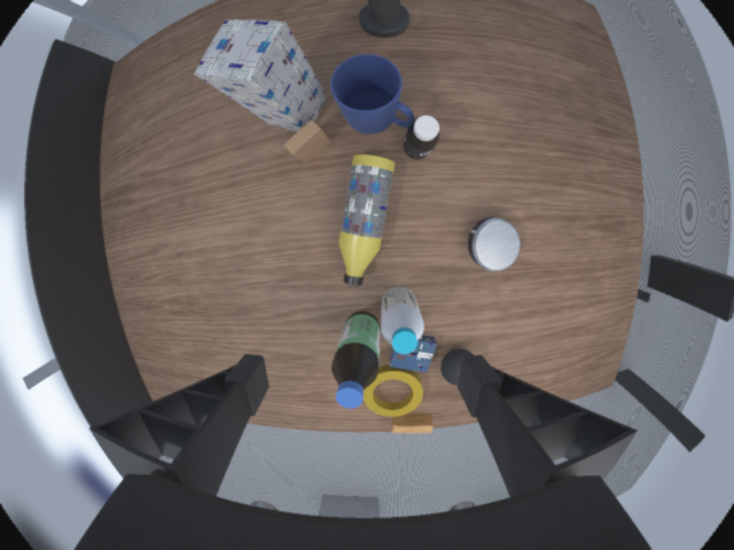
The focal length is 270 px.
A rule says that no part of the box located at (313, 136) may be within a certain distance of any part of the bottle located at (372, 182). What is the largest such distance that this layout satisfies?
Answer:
0.052 meters.
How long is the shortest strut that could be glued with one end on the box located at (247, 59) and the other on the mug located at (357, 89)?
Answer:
0.033 meters.
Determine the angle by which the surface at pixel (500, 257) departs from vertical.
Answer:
90 degrees.
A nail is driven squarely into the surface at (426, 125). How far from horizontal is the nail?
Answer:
90 degrees.
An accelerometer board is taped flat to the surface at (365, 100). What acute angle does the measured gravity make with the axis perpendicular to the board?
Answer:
0 degrees.
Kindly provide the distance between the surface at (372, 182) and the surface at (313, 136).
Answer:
0.104 meters.
